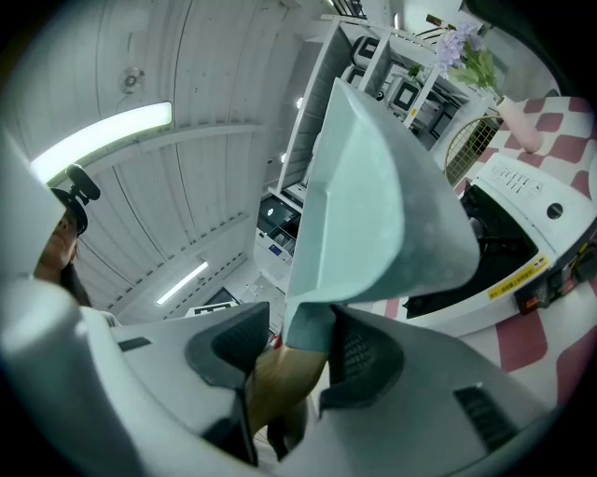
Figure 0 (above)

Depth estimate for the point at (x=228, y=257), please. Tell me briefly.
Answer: 12.4 ft, roughly.
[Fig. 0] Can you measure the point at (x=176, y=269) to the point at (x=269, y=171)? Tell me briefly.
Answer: Roughly 12.9 ft.
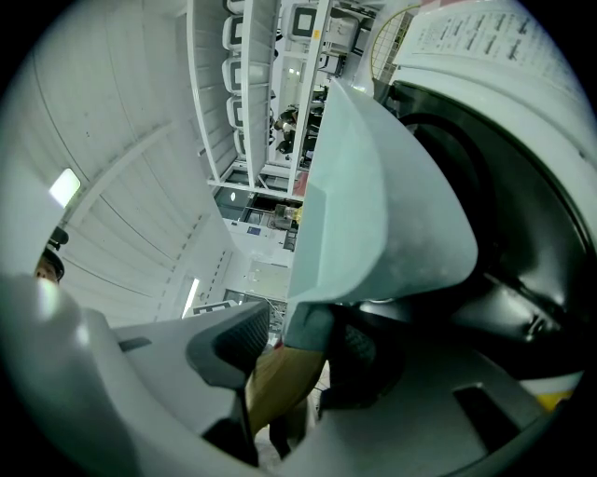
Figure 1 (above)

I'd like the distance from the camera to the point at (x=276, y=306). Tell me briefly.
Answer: Somewhere near 12.8 ft.
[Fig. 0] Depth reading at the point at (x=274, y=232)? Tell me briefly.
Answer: I'd estimate 18.5 ft.
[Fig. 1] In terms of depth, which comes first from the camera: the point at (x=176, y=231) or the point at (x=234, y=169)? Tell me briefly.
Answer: The point at (x=176, y=231) is nearer.
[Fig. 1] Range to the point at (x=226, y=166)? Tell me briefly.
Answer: Close to 4.8 ft.
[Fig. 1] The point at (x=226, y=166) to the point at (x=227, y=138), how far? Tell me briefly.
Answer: It comes to 1.1 ft.
